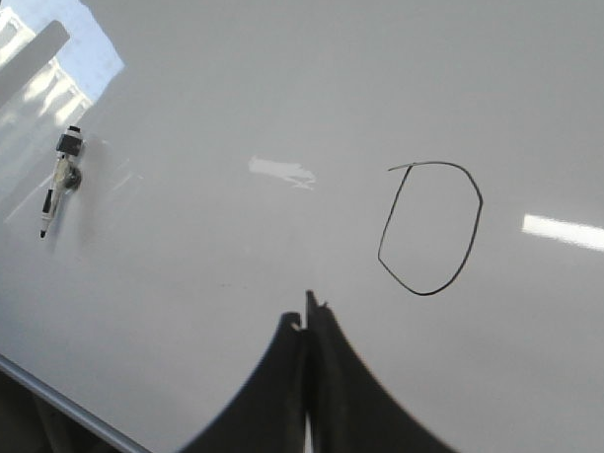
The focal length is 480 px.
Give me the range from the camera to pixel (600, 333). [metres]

Close to 0.346 meters.

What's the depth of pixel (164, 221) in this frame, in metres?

The depth is 0.541 meters.

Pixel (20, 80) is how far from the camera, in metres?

0.685 meters, roughly.

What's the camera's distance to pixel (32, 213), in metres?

I'd estimate 0.646 meters.

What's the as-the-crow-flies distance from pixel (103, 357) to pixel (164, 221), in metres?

About 0.178 meters, straight-line.

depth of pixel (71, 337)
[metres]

Close to 0.597 meters.

